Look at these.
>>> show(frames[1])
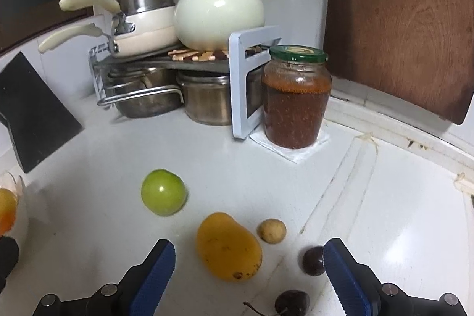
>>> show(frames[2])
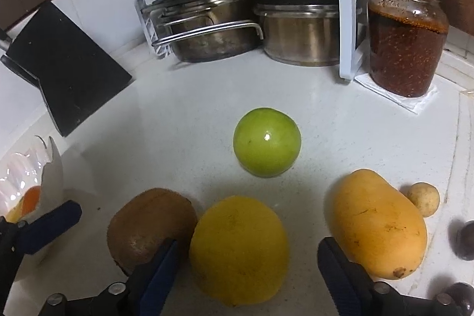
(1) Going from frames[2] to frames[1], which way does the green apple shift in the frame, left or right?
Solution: left
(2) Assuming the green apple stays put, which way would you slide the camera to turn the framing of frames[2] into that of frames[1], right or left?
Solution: right
